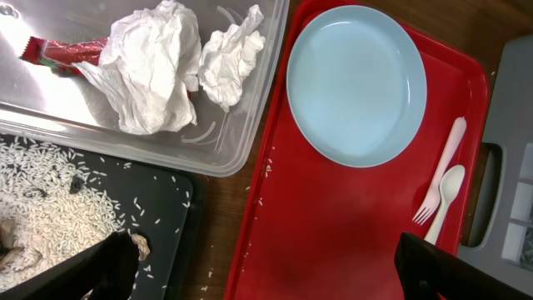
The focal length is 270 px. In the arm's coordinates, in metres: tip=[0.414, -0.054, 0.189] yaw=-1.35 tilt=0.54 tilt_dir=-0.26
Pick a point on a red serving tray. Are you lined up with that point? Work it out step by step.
Red serving tray: at (325, 226)
Where the gripper would land: (215, 185)
Gap right in the image ≈ 0.129 m
Gap up in the image ≈ -0.050 m
Image right, in the arm's axes = (cos(yaw), sin(yaw)) = (cos(-1.35), sin(-1.35)) = (0.219, -0.976)
Image up, in the arm's axes = (-sin(yaw), cos(yaw)) = (0.976, 0.219)
Move = gap right * image right + gap up * image up = 0.129 * (0.219, -0.976) + (-0.050) * (0.976, 0.219) = (-0.021, -0.137) m
Target = tip + move = (0.414, -0.054) + (-0.021, -0.137) = (0.393, -0.191) m
Distance to move = sqrt((-0.021)^2 + (-0.137)^2) = 0.139 m
Lined up (within 0.02 m)? 0.139 >= 0.02, so no
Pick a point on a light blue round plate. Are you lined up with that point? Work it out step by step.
Light blue round plate: at (358, 88)
Where the gripper would land: (215, 185)
Gap right in the image ≈ 0.168 m
Gap up in the image ≈ 0.115 m
Image right, in the arm's axes = (cos(yaw), sin(yaw)) = (cos(-1.35), sin(-1.35)) = (0.219, -0.976)
Image up, in the arm's axes = (-sin(yaw), cos(yaw)) = (0.976, 0.219)
Move = gap right * image right + gap up * image up = 0.168 * (0.219, -0.976) + 0.115 * (0.976, 0.219) = (0.149, -0.139) m
Target = tip + move = (0.414, -0.054) + (0.149, -0.139) = (0.563, -0.193) m
Distance to move = sqrt(0.149^2 + (-0.139)^2) = 0.204 m
Lined up (within 0.02 m)? 0.204 >= 0.02, so no
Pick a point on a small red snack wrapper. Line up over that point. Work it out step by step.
Small red snack wrapper: at (54, 54)
Where the gripper would land: (215, 185)
Gap right in the image ≈ -0.138 m
Gap up in the image ≈ 0.115 m
Image right, in the arm's axes = (cos(yaw), sin(yaw)) = (cos(-1.35), sin(-1.35)) = (0.219, -0.976)
Image up, in the arm's axes = (-sin(yaw), cos(yaw)) = (0.976, 0.219)
Move = gap right * image right + gap up * image up = -0.138 * (0.219, -0.976) + 0.115 * (0.976, 0.219) = (0.082, 0.160) m
Target = tip + move = (0.414, -0.054) + (0.082, 0.160) = (0.496, 0.106) m
Distance to move = sqrt(0.082^2 + 0.160^2) = 0.180 m
Lined up already (within 0.02 m)? 0.180 >= 0.02, so no
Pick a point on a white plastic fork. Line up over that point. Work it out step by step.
White plastic fork: at (431, 200)
Where the gripper would land: (215, 185)
Gap right in the image ≈ 0.278 m
Gap up in the image ≈ -0.023 m
Image right, in the arm's axes = (cos(yaw), sin(yaw)) = (cos(-1.35), sin(-1.35)) = (0.219, -0.976)
Image up, in the arm's axes = (-sin(yaw), cos(yaw)) = (0.976, 0.219)
Move = gap right * image right + gap up * image up = 0.278 * (0.219, -0.976) + (-0.023) * (0.976, 0.219) = (0.038, -0.276) m
Target = tip + move = (0.414, -0.054) + (0.038, -0.276) = (0.452, -0.330) m
Distance to move = sqrt(0.038^2 + (-0.276)^2) = 0.279 m
Lined up already (within 0.02 m)? 0.279 >= 0.02, so no
